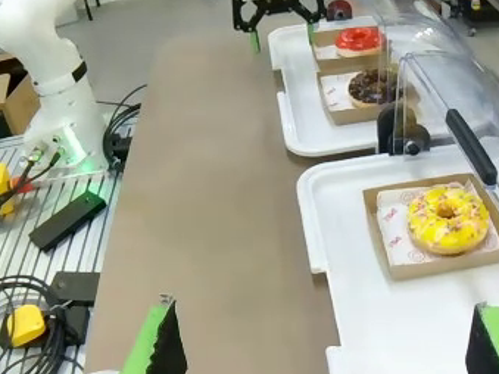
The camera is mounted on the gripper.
Q1. Does the yellow donut at <449, 220> measure wider than 7cm across?
a. No b. Yes
A1. b

Q2. Along the viewing direction, how far away is the yellow donut at <449, 220>?
a. 90.2cm b. 57.7cm
A2. b

